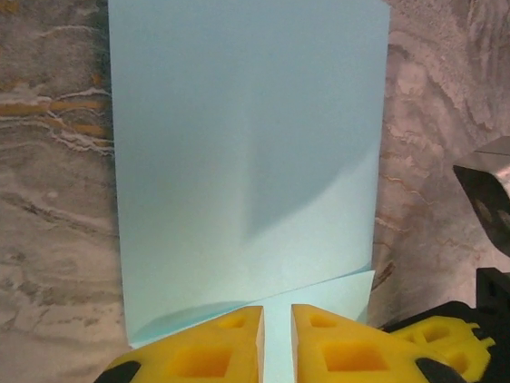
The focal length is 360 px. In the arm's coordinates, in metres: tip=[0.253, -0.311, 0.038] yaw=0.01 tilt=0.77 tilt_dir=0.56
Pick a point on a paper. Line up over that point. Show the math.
Paper: pixel (249, 73)
Where the gripper would land: (230, 300)
Gap right in the image: about 0.006 m
Gap up in the image: about 0.069 m
Image right, in the arm's axes = (cos(yaw), sin(yaw)) = (cos(0.01), sin(0.01)) = (1.000, 0.010)
Image up, in the arm's axes = (-sin(yaw), cos(yaw)) = (-0.010, 1.000)
Move = gap right * image right + gap up * image up = 0.006 * (1.000, 0.010) + 0.069 * (-0.010, 1.000) = (0.005, 0.069) m
Goal = tip + move = (0.253, -0.311) + (0.005, 0.069) = (0.258, -0.242) m
Length of the move = sqrt(0.005^2 + 0.069^2) = 0.069 m
Lined up before the move (within 0.02 m)? 0.069 >= 0.02, so no
